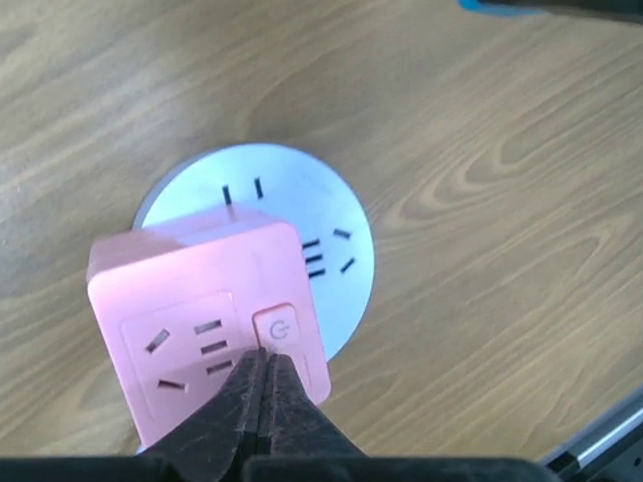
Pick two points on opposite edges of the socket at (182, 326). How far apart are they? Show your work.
Physical size: about 5.6 cm
Edges: (107, 345), (311, 294)
Apparent size = sqrt((311 - 107)^2 + (345 - 294)^2) = 210 px
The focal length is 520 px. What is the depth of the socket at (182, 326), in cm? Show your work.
Distance = focal length * physical size / apparent size = 520 * 5.6 / 210 = 13.9 cm
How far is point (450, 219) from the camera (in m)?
0.268
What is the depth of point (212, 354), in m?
0.141
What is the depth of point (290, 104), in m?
0.226
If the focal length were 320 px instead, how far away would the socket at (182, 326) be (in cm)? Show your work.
Distance = focal length * physical size / apparent size = 320 * 5.6 / 210 = 8.5 cm
